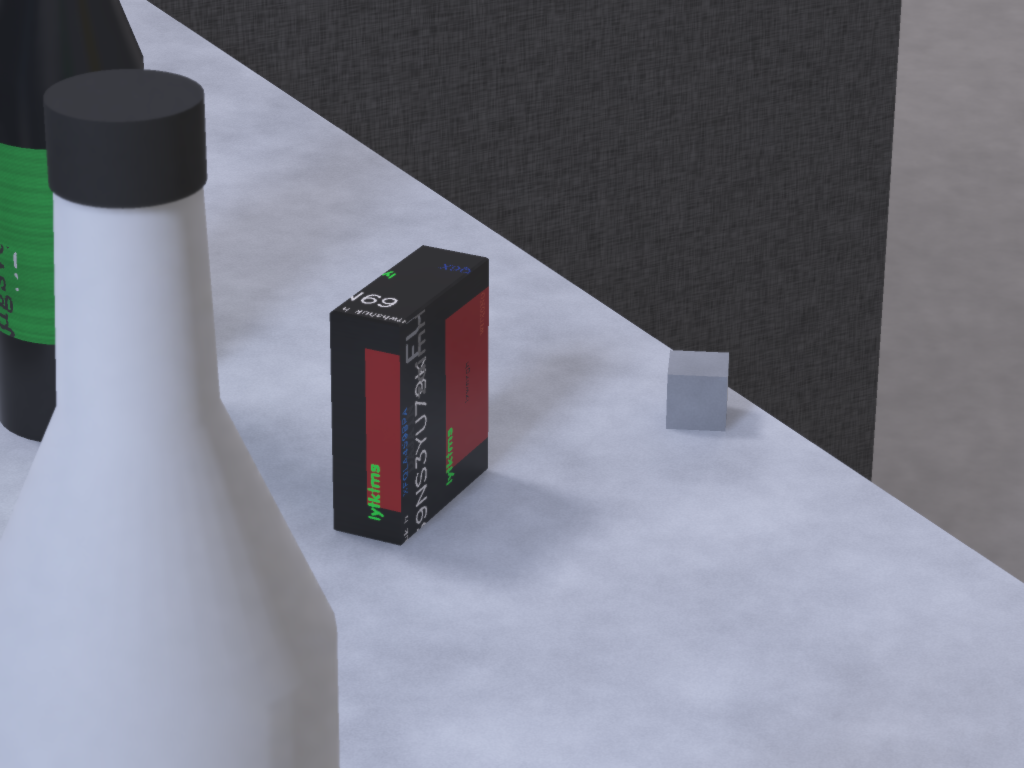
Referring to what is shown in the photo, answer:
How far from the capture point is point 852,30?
7.291ft

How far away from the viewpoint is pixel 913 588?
40.72 inches

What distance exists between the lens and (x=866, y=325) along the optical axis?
2.33 meters

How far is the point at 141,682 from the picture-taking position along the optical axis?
23.21 inches

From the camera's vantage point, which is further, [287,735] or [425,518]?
[425,518]

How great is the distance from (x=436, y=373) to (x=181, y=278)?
1.570 ft

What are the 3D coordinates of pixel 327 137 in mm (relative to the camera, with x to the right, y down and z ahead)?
(-86, -115, 1430)

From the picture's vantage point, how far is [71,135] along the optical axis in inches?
22.30

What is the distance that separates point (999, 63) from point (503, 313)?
3196 mm

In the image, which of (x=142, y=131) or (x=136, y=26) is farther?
(x=136, y=26)

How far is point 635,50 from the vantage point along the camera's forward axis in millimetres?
2133

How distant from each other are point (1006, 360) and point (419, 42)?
1506 millimetres

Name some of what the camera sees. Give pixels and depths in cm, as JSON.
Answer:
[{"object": "cube", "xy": [697, 390], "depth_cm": 113.9}]

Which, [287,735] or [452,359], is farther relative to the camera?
[452,359]

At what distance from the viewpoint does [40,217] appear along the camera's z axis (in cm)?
109.3

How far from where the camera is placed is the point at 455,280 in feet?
3.48

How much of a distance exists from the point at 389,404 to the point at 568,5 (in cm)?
108.8

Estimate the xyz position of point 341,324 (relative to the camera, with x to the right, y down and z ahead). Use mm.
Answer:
(-57, -20, 1034)
